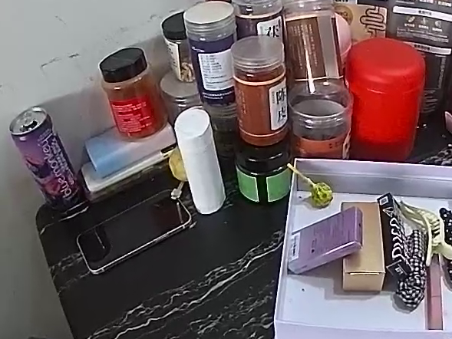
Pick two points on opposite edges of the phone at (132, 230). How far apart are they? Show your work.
Real size ≈ 14.6 cm
Endpoints: (83, 257), (183, 204)
Size in the image = √((183 − 83)² + (257 − 204)²) = 113 px
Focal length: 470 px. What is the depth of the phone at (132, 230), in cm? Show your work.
Distance from the camera = focal length × real size / size in the image = 470 × 14.6 / 113 = 60.7 cm
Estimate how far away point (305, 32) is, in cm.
50.0
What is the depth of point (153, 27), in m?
0.58
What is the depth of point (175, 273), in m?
0.55
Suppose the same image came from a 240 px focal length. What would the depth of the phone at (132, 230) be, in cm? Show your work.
Distance from the camera = focal length × real size / size in the image = 240 × 14.6 / 113 = 31.0 cm
